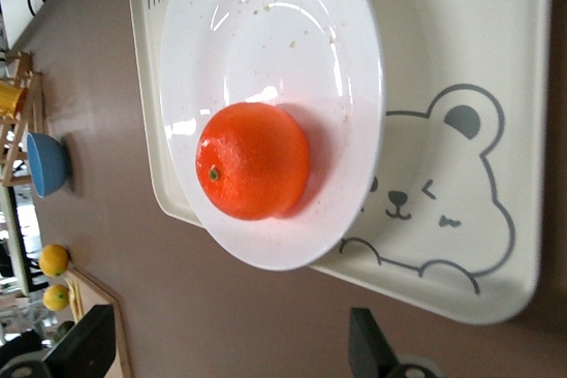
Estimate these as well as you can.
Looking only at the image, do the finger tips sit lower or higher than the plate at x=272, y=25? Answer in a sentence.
The finger tips are lower in the image.
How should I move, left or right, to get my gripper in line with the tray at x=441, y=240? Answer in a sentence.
To grasp the tray at x=441, y=240, the jaws have to slide right.
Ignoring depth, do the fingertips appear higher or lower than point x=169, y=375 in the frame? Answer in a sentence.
The fingertips are higher in the frame.
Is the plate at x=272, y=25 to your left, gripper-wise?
No
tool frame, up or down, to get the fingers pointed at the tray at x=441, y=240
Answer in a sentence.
For pointing at the tray at x=441, y=240, the required vertical shift in the gripper frame is up.
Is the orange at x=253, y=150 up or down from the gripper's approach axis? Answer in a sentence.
In the gripper's own frame, pointing straight at the orange at x=253, y=150 requires the gripper to move up.
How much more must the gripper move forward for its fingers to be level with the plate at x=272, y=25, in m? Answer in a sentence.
The gripper's remaining advance to be level with the plate at x=272, y=25 is 0.12 metres.
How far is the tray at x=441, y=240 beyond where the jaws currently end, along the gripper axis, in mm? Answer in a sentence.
To be level with the tray at x=441, y=240, the gripper must still advance 41 millimetres.
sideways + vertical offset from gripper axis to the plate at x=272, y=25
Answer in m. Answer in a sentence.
To line the gripper up with the plate at x=272, y=25 in its own frame, it should move 0.02 metres right and 0.14 metres up.
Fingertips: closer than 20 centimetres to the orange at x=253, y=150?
Yes
